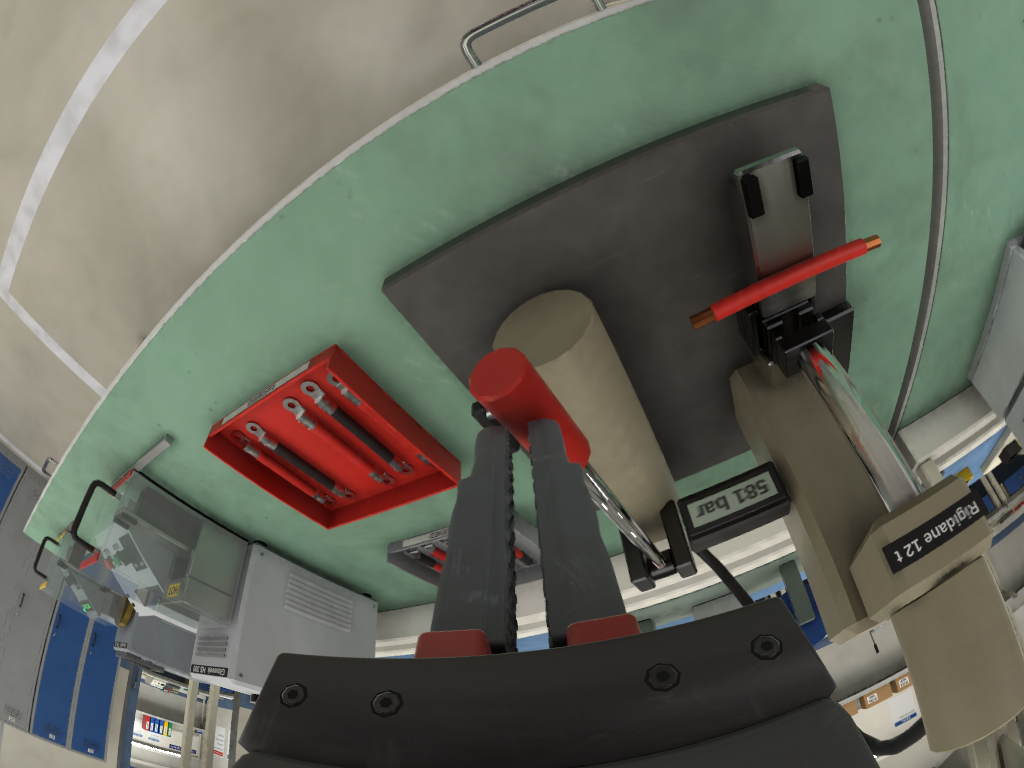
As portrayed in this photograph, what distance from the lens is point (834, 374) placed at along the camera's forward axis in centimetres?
23.9

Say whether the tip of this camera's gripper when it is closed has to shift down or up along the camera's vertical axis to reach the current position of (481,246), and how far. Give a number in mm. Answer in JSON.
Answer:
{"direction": "up", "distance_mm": 111}

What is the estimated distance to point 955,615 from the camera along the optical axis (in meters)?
0.12

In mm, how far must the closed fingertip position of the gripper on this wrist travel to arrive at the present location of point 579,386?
112

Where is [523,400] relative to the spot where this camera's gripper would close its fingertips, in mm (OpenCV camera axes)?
(1, -16, -10)

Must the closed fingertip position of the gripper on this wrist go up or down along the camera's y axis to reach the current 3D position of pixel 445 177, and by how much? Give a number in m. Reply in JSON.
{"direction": "up", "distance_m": 0.153}

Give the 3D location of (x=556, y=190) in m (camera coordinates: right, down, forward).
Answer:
(0.028, -0.121, 0.259)

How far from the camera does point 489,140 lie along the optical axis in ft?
0.80

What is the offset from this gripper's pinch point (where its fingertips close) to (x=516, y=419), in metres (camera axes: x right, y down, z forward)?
(-0.001, -0.009, -0.005)

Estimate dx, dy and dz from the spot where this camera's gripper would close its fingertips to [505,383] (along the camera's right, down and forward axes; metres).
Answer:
(-0.005, -0.022, -0.014)

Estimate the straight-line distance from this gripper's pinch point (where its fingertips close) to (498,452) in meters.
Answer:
0.03

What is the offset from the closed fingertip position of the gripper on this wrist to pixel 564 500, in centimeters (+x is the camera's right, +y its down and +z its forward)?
(1.0, 0.7, -5.8)

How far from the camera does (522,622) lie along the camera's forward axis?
0.69 metres

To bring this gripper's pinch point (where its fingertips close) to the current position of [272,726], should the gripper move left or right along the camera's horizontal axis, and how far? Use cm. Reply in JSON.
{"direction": "left", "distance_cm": 3.6}

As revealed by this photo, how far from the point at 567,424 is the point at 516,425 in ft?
0.09

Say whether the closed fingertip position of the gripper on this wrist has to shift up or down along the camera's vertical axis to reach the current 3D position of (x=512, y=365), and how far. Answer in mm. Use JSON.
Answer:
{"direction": "up", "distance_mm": 29}

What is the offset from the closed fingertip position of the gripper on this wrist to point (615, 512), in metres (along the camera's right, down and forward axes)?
(0.059, 0.054, 0.086)

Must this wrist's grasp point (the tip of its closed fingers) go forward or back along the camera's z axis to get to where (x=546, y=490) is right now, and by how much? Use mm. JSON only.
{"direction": "back", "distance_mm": 51}

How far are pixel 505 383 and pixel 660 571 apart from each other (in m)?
0.31

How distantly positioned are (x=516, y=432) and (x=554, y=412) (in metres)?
0.02
